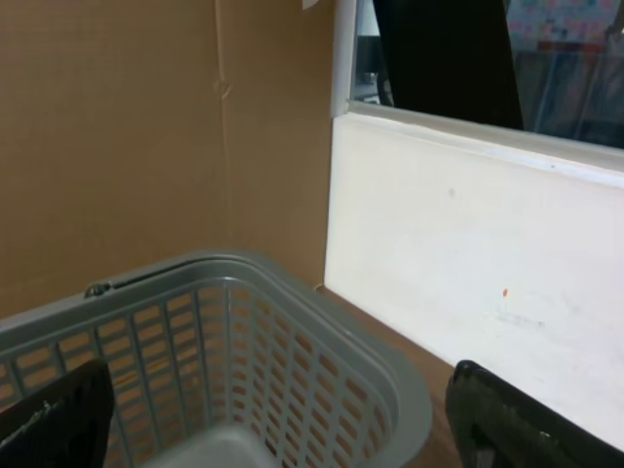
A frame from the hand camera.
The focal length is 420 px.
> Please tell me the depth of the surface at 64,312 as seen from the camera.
36.7 centimeters.
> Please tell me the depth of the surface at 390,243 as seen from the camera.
73.7 centimeters.
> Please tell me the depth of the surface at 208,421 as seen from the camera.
52.0 centimeters.
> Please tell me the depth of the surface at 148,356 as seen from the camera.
43.5 centimeters.
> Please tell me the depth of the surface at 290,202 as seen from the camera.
74.3 centimeters.
